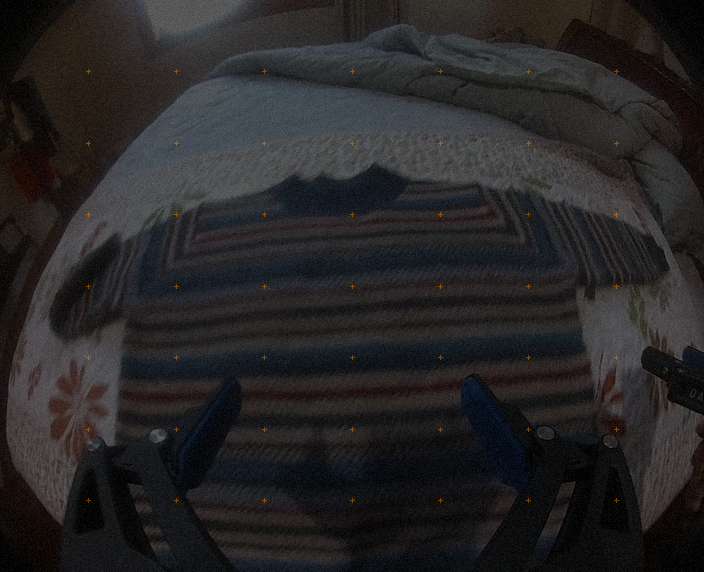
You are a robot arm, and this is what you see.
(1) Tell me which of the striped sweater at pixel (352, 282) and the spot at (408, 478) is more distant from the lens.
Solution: The striped sweater at pixel (352, 282)
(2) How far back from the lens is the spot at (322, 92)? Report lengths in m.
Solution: 0.648 m
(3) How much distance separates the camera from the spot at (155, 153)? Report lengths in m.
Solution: 0.532 m
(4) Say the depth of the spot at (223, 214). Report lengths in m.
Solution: 0.333 m
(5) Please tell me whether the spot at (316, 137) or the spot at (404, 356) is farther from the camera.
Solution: The spot at (316, 137)
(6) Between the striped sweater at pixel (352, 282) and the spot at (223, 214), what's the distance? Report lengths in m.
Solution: 0.216 m
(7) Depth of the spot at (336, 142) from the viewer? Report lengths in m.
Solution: 0.449 m
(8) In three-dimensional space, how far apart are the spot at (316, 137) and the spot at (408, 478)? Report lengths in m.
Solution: 0.562 m
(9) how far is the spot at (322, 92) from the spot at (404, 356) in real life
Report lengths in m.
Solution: 0.814 m
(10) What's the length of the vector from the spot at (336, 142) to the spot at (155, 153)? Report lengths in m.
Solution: 0.550 m
